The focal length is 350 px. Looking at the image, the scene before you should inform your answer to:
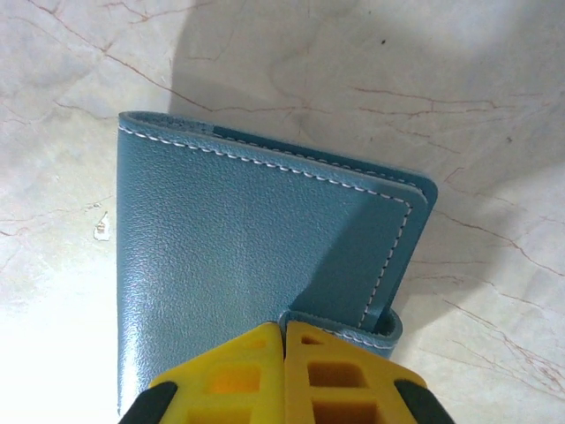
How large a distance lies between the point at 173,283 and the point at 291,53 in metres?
0.068

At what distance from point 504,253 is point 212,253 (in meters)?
0.077

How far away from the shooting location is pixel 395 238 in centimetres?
8.2

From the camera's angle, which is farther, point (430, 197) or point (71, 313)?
point (71, 313)

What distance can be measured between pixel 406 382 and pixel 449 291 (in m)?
0.046

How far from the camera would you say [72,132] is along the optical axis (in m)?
0.098

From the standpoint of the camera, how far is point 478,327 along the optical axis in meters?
0.102

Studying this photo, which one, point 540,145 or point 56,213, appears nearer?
point 540,145

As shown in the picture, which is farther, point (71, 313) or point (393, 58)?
point (71, 313)

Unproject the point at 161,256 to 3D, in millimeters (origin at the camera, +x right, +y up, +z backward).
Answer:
(-32, -12, -95)

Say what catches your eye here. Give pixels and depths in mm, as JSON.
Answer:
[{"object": "card holder", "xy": [247, 255], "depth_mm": 90}]

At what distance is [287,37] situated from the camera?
0.256 feet

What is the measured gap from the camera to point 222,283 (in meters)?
0.095

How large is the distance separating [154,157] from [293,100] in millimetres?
36

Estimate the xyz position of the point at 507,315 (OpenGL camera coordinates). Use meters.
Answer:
(0.066, -0.030, -0.099)

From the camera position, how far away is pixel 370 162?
85 mm

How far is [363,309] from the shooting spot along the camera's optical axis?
91 millimetres

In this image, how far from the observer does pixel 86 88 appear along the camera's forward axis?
0.300ft
